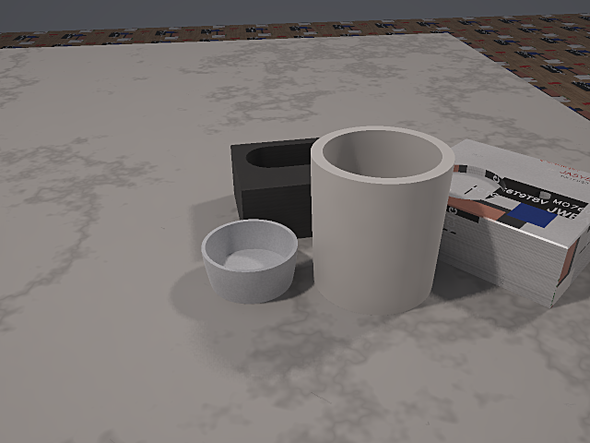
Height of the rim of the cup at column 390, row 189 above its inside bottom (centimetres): 4.4
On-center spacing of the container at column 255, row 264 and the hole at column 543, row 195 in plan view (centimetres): 11.5
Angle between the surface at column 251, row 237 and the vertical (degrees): 8
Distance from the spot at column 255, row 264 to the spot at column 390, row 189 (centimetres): 7.1
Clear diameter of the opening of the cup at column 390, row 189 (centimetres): 4.0
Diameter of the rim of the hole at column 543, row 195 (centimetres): 0.6
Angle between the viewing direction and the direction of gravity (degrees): 59
